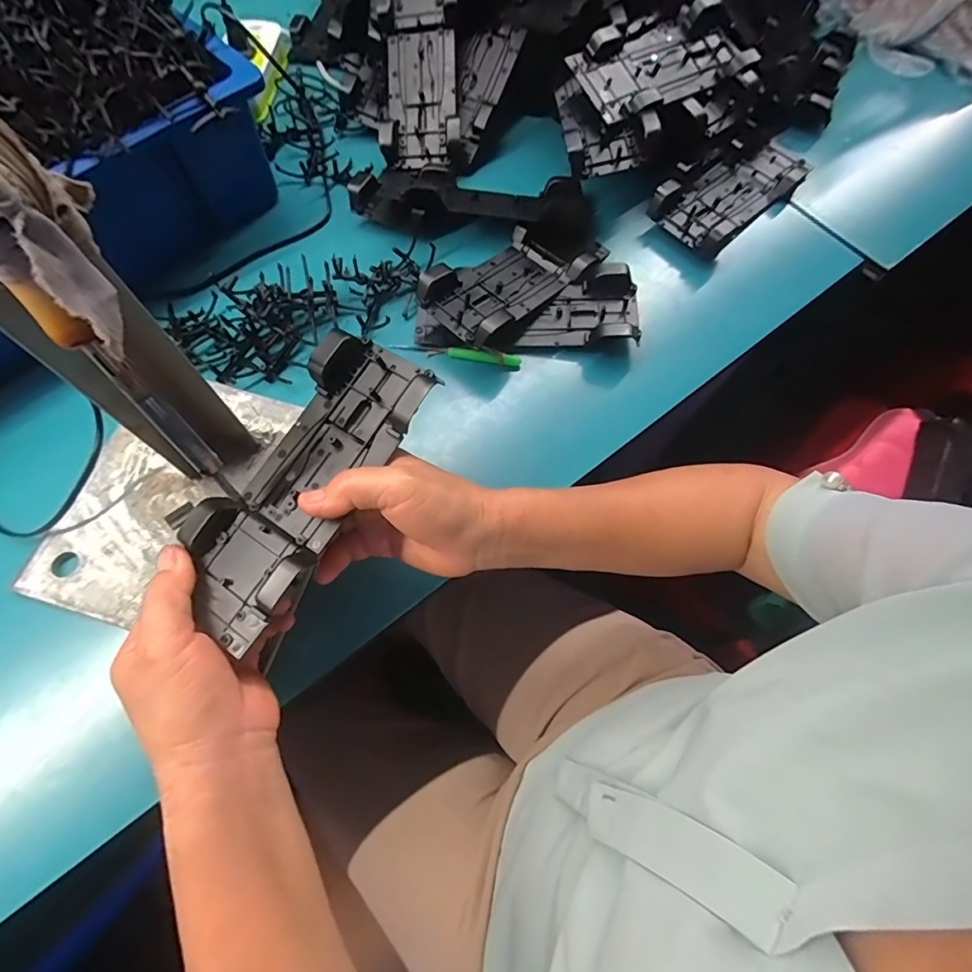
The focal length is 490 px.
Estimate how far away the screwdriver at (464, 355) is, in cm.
42.9
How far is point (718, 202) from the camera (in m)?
0.491
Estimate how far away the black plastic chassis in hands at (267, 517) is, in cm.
28.8
